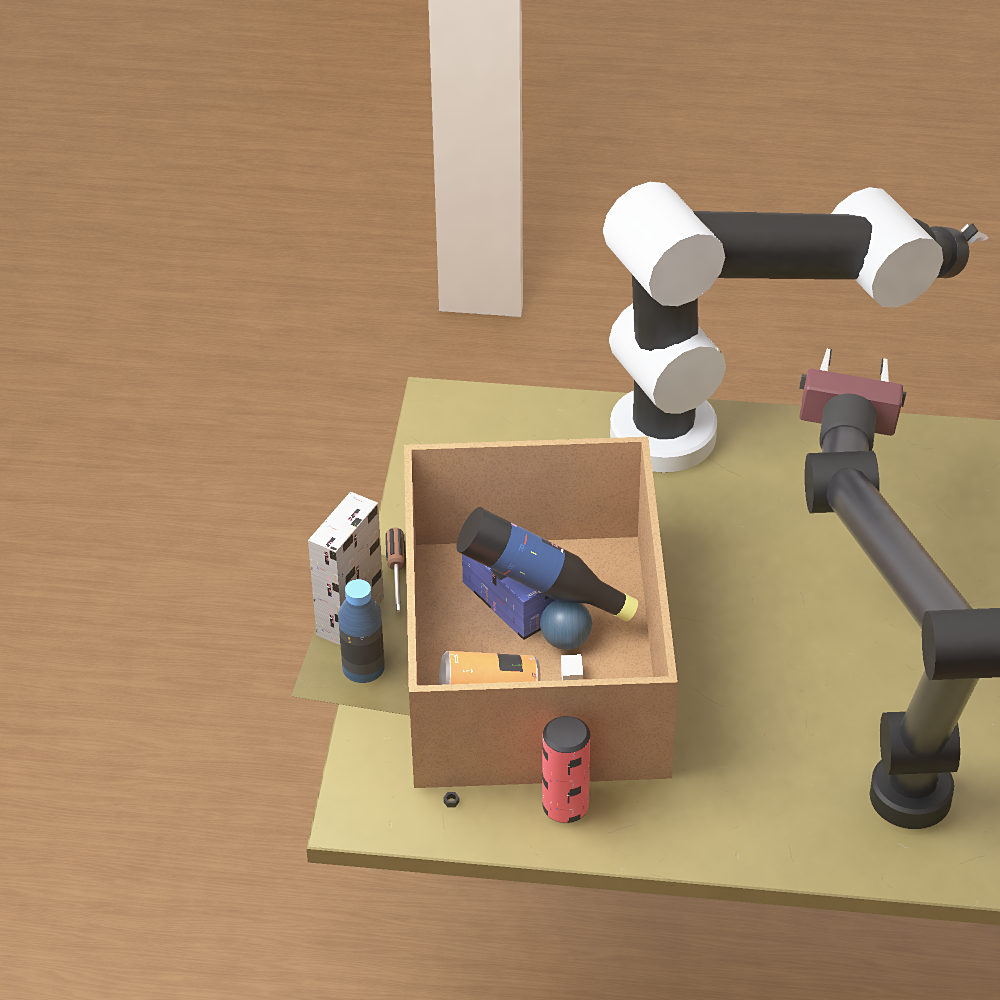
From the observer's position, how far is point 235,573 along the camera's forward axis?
4.225 metres

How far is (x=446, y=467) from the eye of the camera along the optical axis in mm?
3134

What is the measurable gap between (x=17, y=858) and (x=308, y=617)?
0.636 metres

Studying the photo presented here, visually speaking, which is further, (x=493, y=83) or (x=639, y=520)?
(x=493, y=83)

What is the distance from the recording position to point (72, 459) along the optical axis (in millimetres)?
4423

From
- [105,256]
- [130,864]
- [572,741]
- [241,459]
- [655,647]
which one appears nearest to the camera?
[572,741]

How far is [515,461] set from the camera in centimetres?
313.2

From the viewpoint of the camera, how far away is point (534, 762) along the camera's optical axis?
2.929 m

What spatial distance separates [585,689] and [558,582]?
21.7 cm

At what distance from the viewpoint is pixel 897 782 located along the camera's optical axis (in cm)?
288.7

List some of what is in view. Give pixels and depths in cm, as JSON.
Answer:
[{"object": "block", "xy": [571, 667], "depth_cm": 305.0}, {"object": "screwdriver", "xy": [395, 557], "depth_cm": 318.5}]

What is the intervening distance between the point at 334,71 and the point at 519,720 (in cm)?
264.2

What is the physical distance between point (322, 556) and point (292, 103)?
2327mm

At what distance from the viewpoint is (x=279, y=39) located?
531.9cm

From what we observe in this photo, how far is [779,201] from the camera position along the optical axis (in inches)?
193.54

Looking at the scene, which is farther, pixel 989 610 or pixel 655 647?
pixel 655 647

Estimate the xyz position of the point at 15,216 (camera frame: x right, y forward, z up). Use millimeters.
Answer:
(-935, 4906, 547)

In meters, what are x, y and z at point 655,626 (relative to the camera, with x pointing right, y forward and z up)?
(0.184, 3.005, -0.149)
